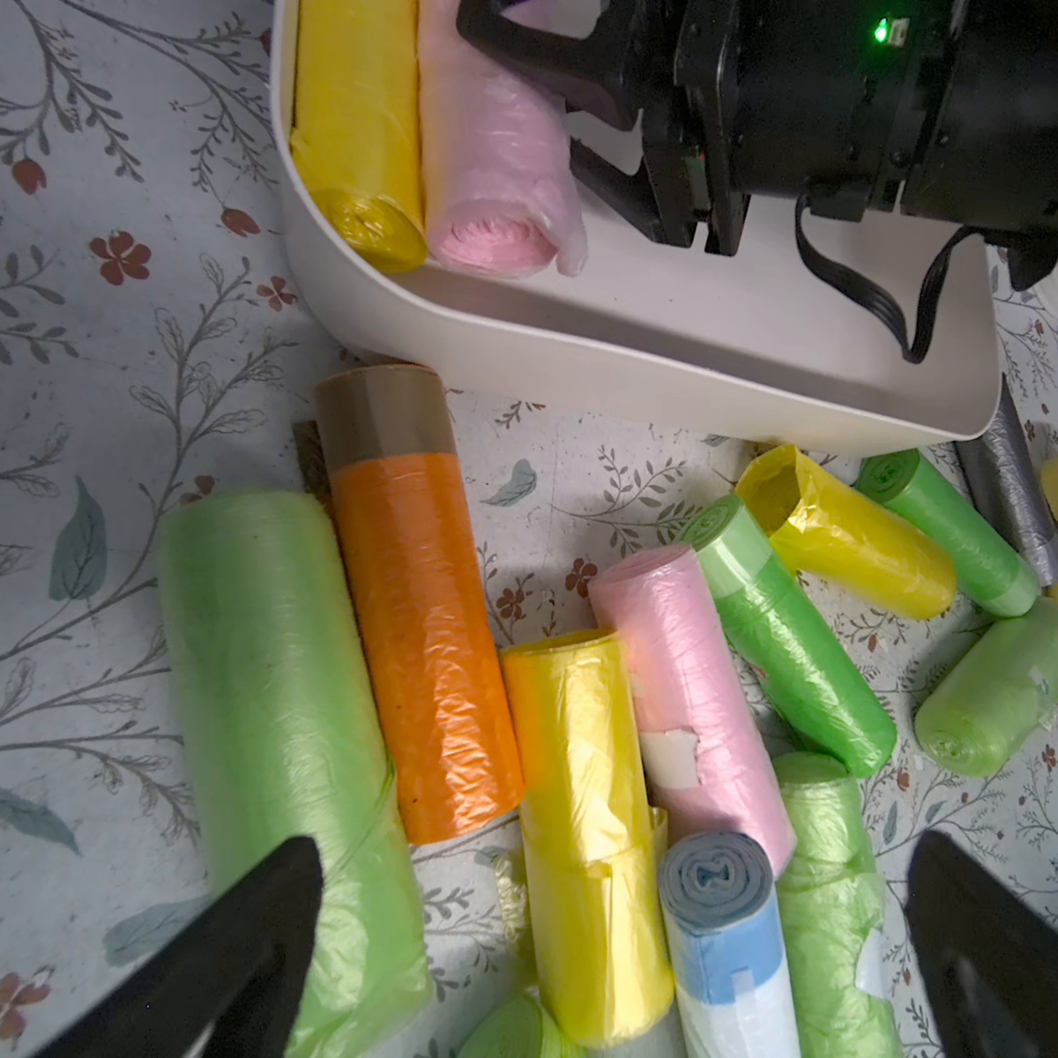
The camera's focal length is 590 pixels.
viewer distance to the light green roll at [289, 765] (cm) ... 16.2
depth to the pink roll at [495, 141] (cm) ... 20.3
the yellow roll at [836, 534] span across (cm) ... 4.4
the yellow roll at [836, 534] depth (from camera) (cm) ... 29.3
